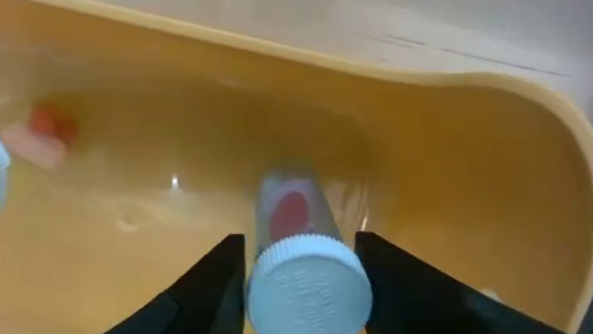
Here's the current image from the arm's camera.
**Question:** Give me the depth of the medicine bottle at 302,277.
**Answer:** 3.5 inches

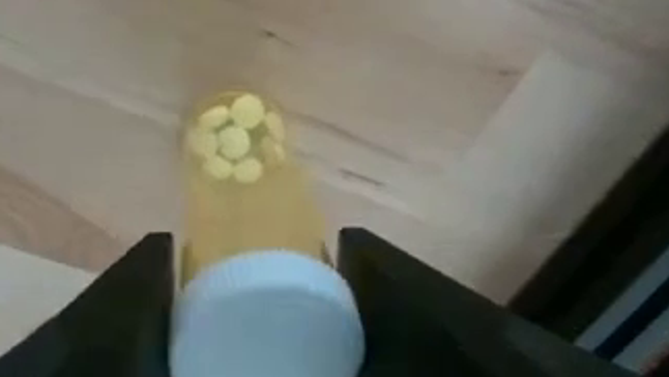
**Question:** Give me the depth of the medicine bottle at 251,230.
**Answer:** 3.9 inches

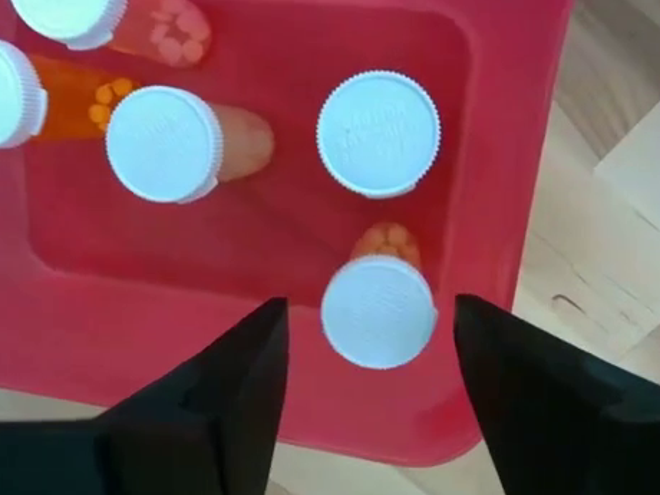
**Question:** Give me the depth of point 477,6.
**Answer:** 5.7 inches

